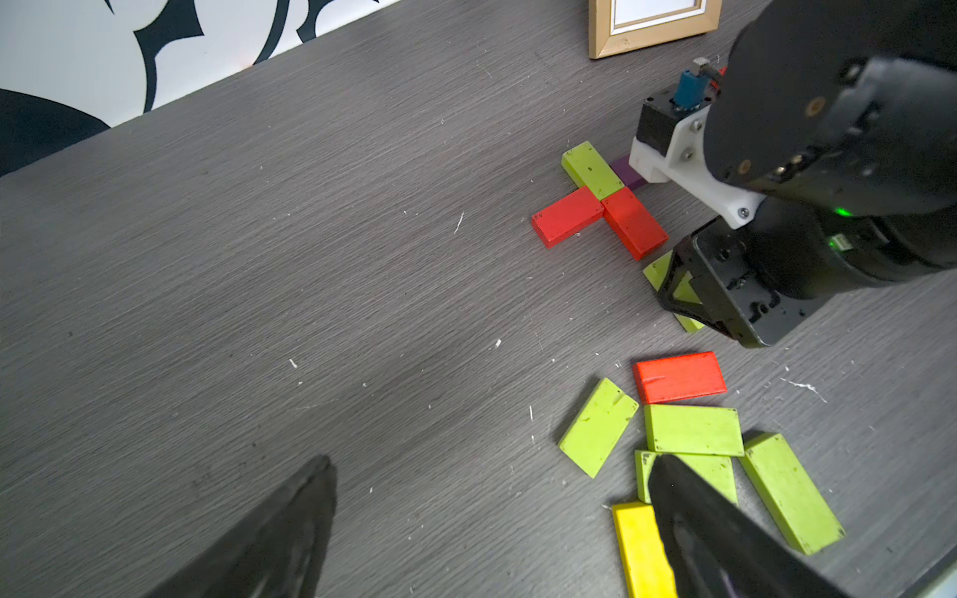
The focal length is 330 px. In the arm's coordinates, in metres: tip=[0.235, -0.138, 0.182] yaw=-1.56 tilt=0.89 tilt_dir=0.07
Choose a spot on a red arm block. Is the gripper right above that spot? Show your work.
Red arm block: at (629, 219)
Going straight down, the gripper lands at: (505, 457)
Gap right in the picture ≈ 0.114 m
Gap up in the picture ≈ 0.178 m
Picture right, in the arm's axes = (cos(yaw), sin(yaw)) = (cos(-1.56), sin(-1.56)) = (0.011, -1.000)
Picture up, in the arm's axes = (-sin(yaw), cos(yaw)) = (1.000, 0.011)
Move = gap right × picture right + gap up × picture up = 0.114 × (0.011, -1.000) + 0.178 × (1.000, 0.011) = (0.179, -0.112) m
New position = tip + move = (0.235, -0.138) + (0.179, -0.112) = (0.414, -0.250) m
Length of the move = √(0.179² + (-0.112)²) = 0.211 m
Lined up (within 0.02 m)? 0.211 ≥ 0.02, so no
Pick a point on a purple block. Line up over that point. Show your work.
Purple block: at (629, 181)
Going straight down, the gripper lands at: (505, 457)
Gap right in the picture ≈ 0.119 m
Gap up in the picture ≈ 0.215 m
Picture right, in the arm's axes = (cos(yaw), sin(yaw)) = (cos(-1.56), sin(-1.56)) = (0.011, -1.000)
Picture up, in the arm's axes = (-sin(yaw), cos(yaw)) = (1.000, 0.011)
Move = gap right × picture right + gap up × picture up = 0.119 × (0.011, -1.000) + 0.215 × (1.000, 0.011) = (0.216, -0.117) m
New position = tip + move = (0.235, -0.138) + (0.216, -0.117) = (0.451, -0.255) m
Length of the move = √(0.216² + (-0.117)²) = 0.246 m
Lined up before moving (within 0.02 m)? 0.246 ≥ 0.02, so no
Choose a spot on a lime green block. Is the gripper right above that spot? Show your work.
Lime green block: at (805, 520)
Going straight down, the gripper lands at: (505, 457)
Gap right in the picture ≈ 0.191 m
Gap up in the picture ≈ -0.034 m
Picture right, in the arm's axes = (cos(yaw), sin(yaw)) = (cos(-1.56), sin(-1.56)) = (0.011, -1.000)
Picture up, in the arm's axes = (-sin(yaw), cos(yaw)) = (1.000, 0.011)
Move = gap right × picture right + gap up × picture up = 0.191 × (0.011, -1.000) + (-0.034) × (1.000, 0.011) = (-0.032, -0.191) m
New position = tip + move = (0.235, -0.138) + (-0.032, -0.191) = (0.203, -0.329) m
Length of the move = √((-0.032)² + (-0.191)²) = 0.194 m
Lined up (within 0.02 m)? 0.194 ≥ 0.02, so no
